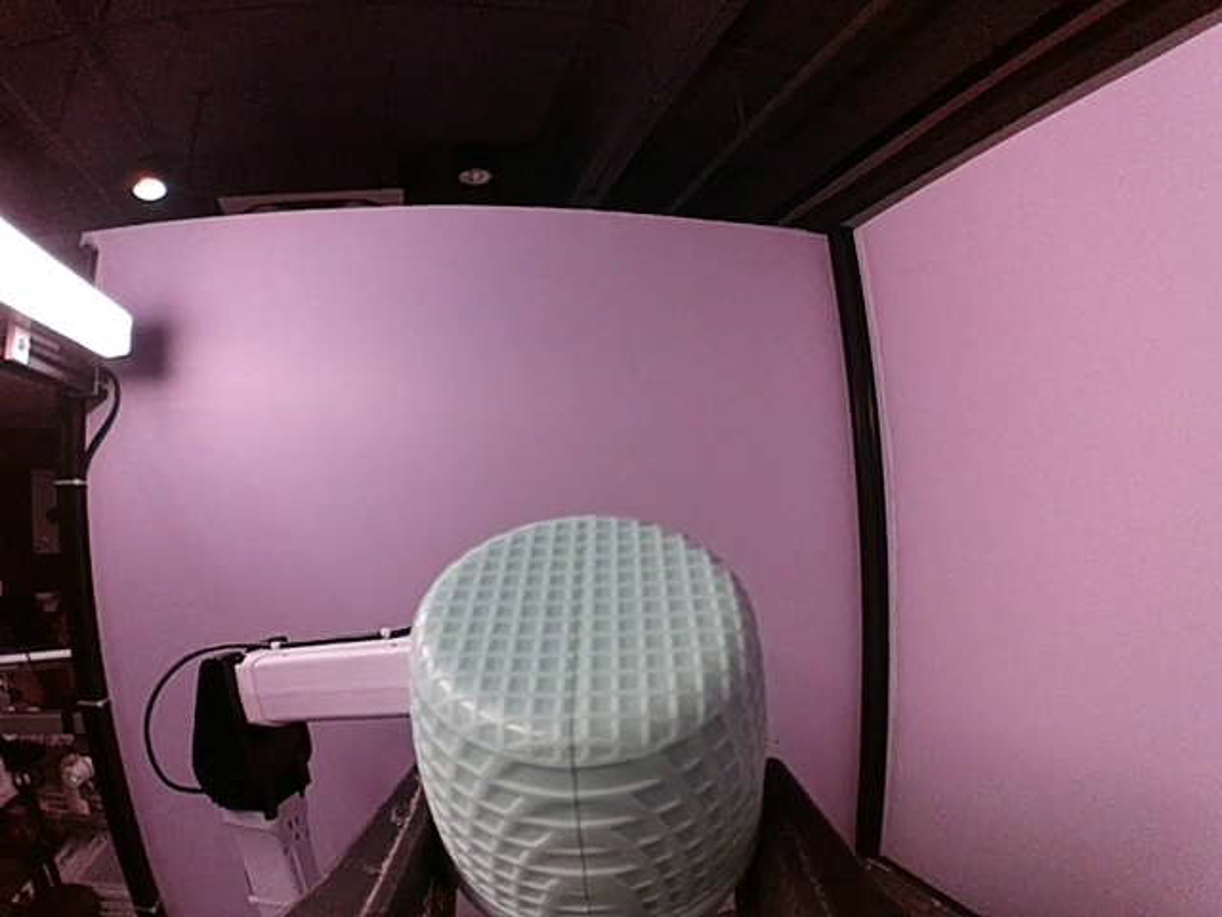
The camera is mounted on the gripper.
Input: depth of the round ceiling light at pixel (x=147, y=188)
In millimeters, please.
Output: 2333
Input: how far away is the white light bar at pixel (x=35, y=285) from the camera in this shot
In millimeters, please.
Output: 383
